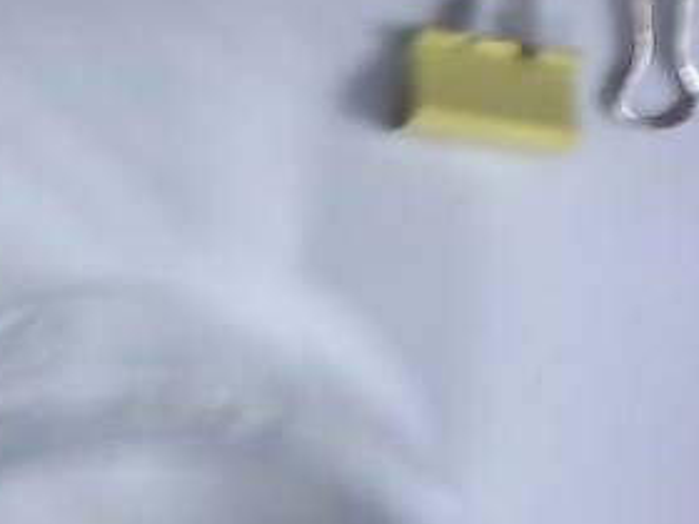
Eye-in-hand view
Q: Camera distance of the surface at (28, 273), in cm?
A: About 16.6 cm.
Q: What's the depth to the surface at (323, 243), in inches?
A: The camera is 6.9 in from the surface at (323, 243).
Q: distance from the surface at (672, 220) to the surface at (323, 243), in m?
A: roughly 0.057 m
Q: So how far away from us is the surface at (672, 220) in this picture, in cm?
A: I'd say 18.7 cm.
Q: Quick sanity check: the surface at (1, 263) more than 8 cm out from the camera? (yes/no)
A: yes
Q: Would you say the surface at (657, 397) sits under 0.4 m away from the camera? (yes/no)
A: yes
